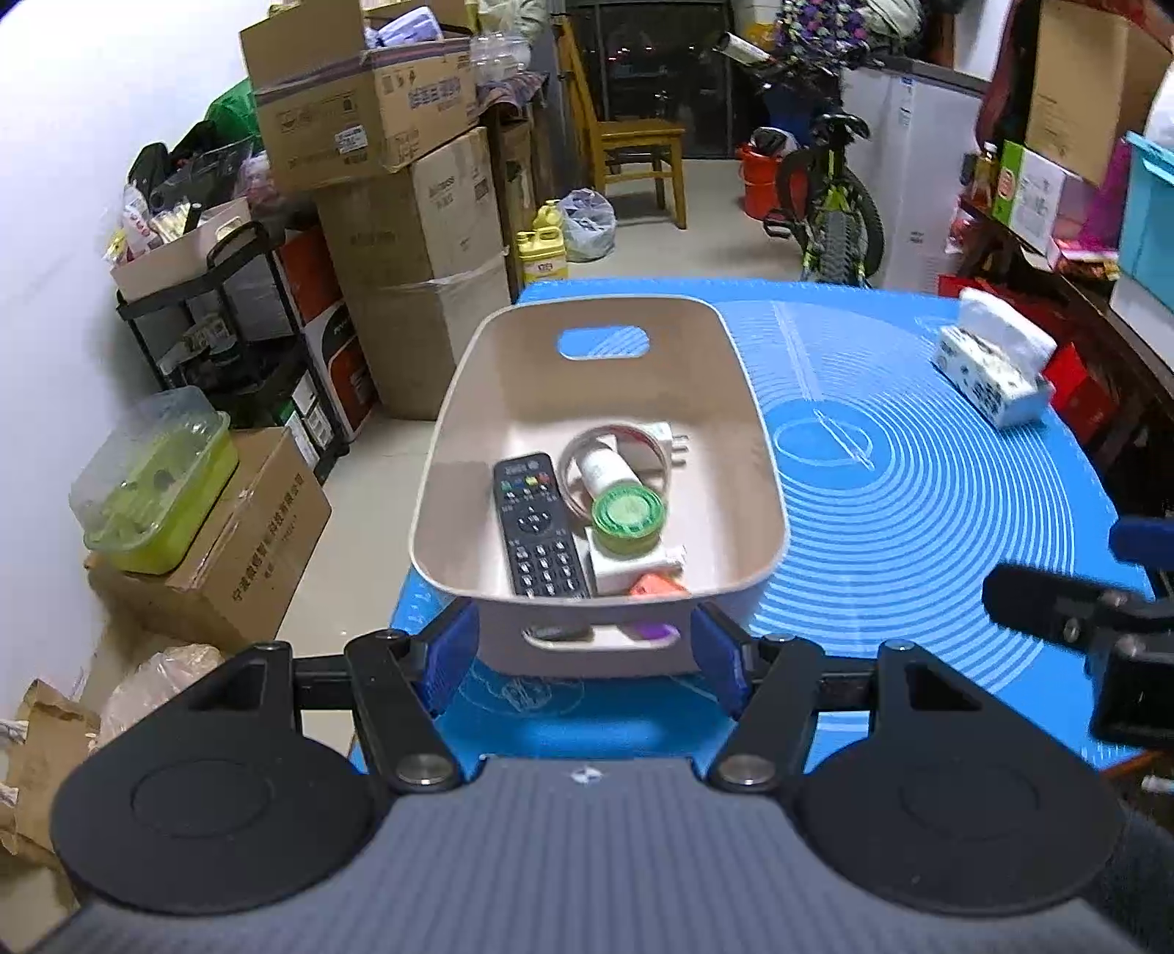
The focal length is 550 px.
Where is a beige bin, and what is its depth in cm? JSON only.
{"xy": [742, 456], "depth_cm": 37.5}
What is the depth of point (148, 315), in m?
0.856
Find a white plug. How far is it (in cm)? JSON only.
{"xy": [672, 445], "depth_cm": 44.6}
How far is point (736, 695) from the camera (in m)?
0.094
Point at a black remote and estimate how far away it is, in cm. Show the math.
Position in the image: (540, 529)
Edge pixels: (503, 537), (570, 523)
Size in pixels = sqrt((570 - 503)**2 + (537 - 523)**2) = 68 px
Actual size ~ 5.1 cm
Depth = focal length * actual size / size in pixels = 550 * 5.1 / 68 = 41.2 cm
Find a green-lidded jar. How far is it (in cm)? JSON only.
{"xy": [628, 518], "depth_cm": 36.9}
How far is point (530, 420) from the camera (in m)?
0.517
